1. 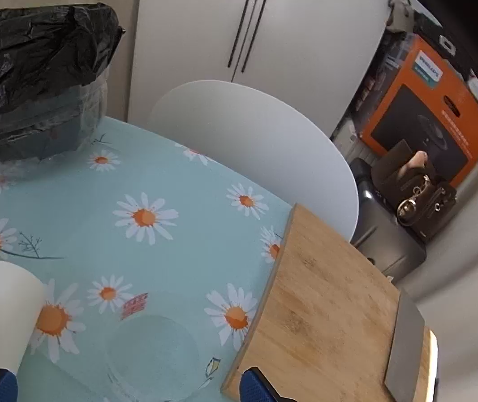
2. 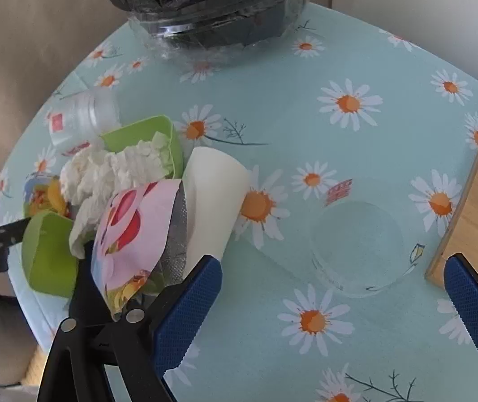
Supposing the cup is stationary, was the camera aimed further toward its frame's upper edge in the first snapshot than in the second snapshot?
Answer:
yes
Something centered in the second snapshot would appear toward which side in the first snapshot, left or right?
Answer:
left
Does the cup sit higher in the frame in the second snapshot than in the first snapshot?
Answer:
yes
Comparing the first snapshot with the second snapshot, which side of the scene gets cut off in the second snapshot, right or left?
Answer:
right
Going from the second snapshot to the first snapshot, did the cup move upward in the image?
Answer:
no
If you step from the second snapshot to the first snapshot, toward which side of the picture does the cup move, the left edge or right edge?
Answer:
left edge
